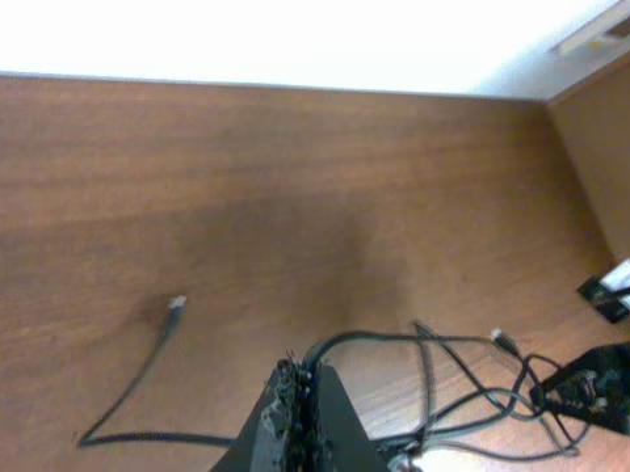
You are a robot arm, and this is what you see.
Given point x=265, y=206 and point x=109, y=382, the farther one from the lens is point x=265, y=206.
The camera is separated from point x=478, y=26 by 560 mm.
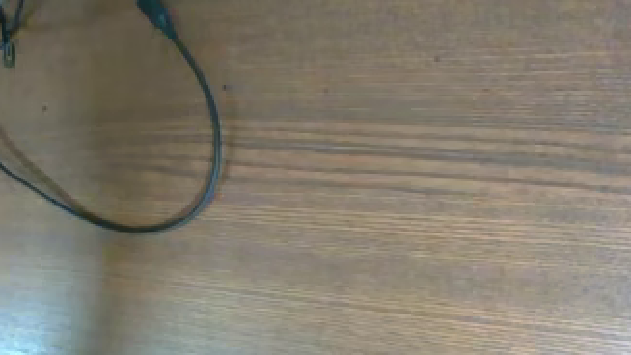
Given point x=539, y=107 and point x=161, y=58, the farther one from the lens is point x=161, y=58.
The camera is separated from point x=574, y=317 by 338 mm.
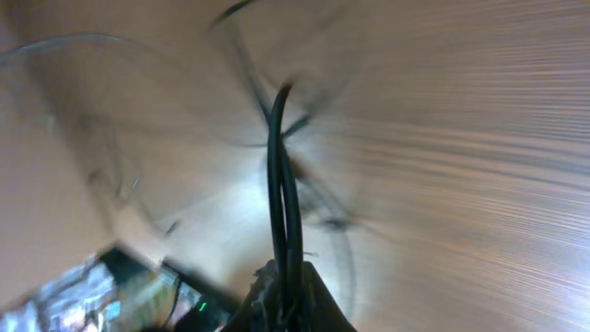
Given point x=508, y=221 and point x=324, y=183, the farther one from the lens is point x=324, y=183.
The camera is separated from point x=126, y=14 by 362 mm.
